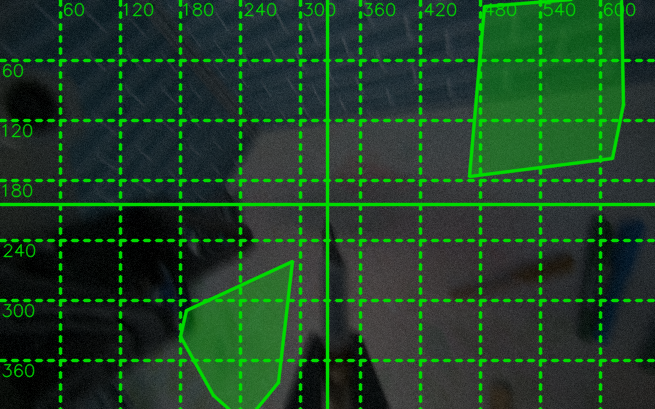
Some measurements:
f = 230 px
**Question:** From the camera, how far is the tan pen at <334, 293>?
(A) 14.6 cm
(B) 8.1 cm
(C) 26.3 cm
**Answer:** B

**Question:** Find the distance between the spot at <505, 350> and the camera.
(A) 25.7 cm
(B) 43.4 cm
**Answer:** A

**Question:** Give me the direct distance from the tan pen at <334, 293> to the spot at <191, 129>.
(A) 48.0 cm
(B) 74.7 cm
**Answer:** B

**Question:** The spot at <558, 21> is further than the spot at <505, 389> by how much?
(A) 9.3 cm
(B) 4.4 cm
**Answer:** A

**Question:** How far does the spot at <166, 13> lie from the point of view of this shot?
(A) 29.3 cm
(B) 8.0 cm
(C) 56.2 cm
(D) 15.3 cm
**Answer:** C

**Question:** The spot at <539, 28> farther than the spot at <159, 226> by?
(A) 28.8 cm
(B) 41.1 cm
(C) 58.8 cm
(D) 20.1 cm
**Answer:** D

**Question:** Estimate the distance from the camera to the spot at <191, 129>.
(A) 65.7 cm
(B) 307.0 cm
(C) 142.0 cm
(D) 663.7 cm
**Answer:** A

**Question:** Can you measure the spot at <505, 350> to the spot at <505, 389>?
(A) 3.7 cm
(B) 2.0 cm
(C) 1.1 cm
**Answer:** A

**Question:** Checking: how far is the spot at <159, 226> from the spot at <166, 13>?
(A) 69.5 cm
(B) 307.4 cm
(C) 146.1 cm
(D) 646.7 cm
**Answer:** A

